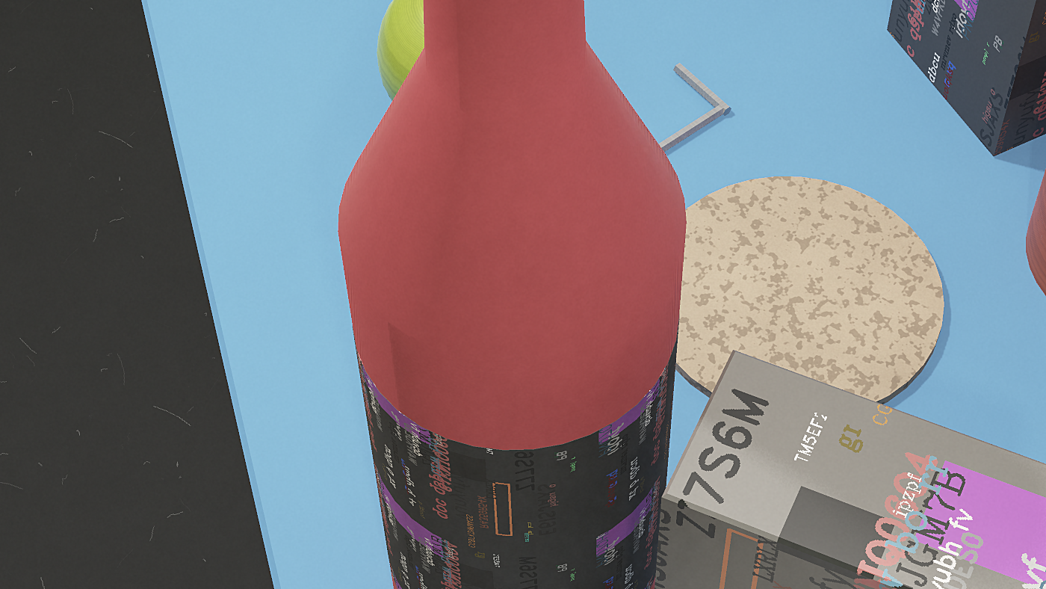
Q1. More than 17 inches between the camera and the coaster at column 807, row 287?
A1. yes

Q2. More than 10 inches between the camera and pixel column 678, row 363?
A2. yes

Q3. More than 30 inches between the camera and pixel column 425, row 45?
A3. no

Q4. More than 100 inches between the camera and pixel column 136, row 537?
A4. no

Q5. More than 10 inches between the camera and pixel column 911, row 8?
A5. yes

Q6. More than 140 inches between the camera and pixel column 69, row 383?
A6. no

